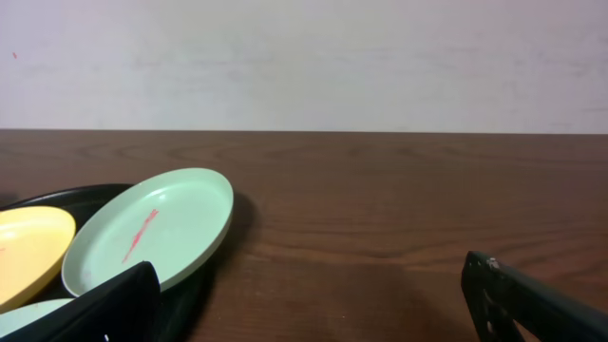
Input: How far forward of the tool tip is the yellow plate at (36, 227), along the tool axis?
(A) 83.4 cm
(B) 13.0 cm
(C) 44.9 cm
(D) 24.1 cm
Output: (D) 24.1 cm
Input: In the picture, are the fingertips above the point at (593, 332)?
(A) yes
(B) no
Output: (A) yes
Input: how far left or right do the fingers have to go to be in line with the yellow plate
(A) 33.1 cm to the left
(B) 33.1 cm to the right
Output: (A) 33.1 cm to the left
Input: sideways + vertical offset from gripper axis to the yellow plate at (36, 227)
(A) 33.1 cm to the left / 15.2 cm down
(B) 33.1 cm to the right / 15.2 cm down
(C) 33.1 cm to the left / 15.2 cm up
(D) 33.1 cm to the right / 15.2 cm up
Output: (A) 33.1 cm to the left / 15.2 cm down
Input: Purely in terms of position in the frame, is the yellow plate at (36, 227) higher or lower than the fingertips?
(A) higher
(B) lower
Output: (A) higher
